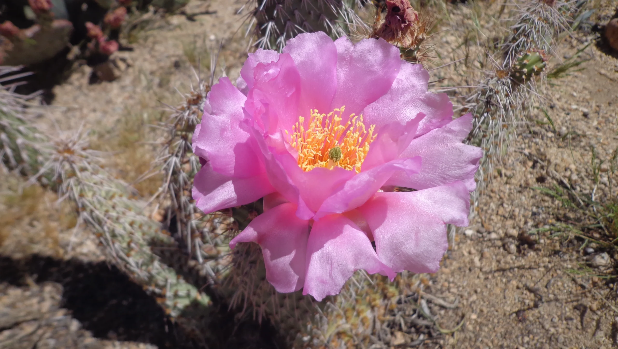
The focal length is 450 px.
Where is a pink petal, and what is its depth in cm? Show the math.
Location: (416, 225)
Edges: (376, 246), (469, 196)
Span in the image = sqrt((469 - 376)^2 + (246 - 196)^2) = 106 px
Actual span ≈ 2.4 cm
Distance = focal length * actual span / span in the image = 450 * 2.4 / 106 = 10.2 cm
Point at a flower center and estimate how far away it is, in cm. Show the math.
Location: (332, 141)
Edges: (290, 142), (375, 138)
Span in the image = sqrt((375 - 290)^2 + (142 - 138)^2) = 85 px
Actual span ≈ 2.5 cm
Distance = focal length * actual span / span in the image = 450 * 2.5 / 85 = 13.2 cm
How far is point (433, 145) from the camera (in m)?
0.112
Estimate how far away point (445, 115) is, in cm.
11.3
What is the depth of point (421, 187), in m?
0.112
